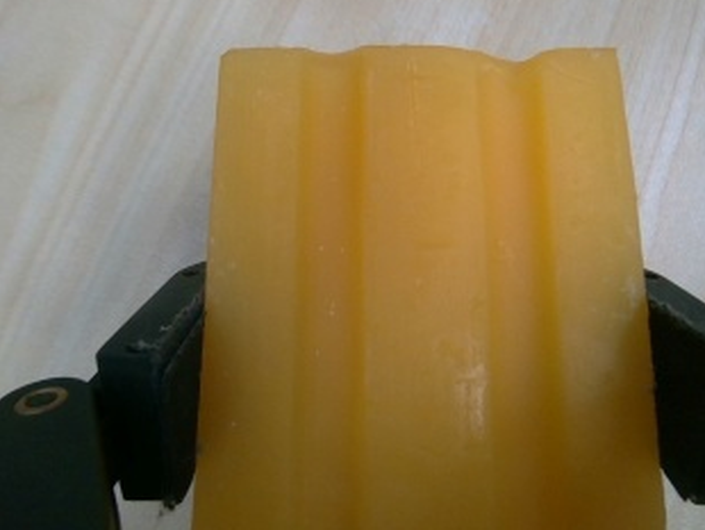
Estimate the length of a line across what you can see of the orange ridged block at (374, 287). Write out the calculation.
Real size ~ 6.7 cm
Edges: (208, 287), (644, 287)
Size in the image = 644 - 208 = 436 px
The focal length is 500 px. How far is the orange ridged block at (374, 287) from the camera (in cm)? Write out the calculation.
Depth = focal length * real size / size in the image = 500 * 6.7 / 436 = 7.7 cm
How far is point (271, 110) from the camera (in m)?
0.080
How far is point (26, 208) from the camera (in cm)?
12.8
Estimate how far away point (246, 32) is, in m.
0.137
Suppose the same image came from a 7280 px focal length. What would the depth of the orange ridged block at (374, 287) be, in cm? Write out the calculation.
Depth = focal length * real size / size in the image = 7280 * 6.7 / 436 = 111.9 cm
